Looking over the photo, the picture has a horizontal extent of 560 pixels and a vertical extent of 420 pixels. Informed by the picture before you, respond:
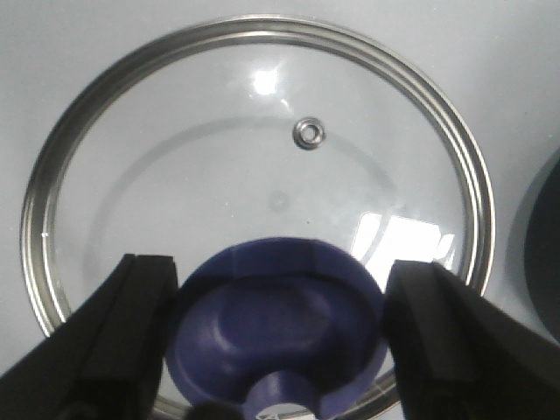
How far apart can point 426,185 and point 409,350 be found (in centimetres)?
14.4

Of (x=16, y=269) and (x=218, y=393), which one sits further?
(x=16, y=269)

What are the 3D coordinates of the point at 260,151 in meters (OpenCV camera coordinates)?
(-0.010, -0.019, 0.210)

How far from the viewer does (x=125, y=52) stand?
0.20m

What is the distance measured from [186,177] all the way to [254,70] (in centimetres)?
6.1

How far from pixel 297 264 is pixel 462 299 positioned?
0.04 metres

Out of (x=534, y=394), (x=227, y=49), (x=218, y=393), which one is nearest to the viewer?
(x=534, y=394)

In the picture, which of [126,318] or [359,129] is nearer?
[126,318]

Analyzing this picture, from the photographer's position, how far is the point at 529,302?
239mm

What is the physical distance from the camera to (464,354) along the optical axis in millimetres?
82

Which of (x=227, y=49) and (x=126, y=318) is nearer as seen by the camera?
(x=126, y=318)

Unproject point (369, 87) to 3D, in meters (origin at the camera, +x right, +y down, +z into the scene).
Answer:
(0.043, -0.050, 0.207)

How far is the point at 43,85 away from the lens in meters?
0.20

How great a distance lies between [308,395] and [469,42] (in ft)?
0.59

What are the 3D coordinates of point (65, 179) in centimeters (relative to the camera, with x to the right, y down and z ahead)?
(-10.3, -0.5, 20.6)

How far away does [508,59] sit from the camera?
0.683 ft

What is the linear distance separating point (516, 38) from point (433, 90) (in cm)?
8.7

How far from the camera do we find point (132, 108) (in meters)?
0.20

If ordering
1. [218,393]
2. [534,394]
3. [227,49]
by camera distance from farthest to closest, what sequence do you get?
1. [227,49]
2. [218,393]
3. [534,394]

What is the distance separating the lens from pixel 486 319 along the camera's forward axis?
8.2 cm

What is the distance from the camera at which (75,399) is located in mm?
71

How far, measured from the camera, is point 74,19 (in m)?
0.19
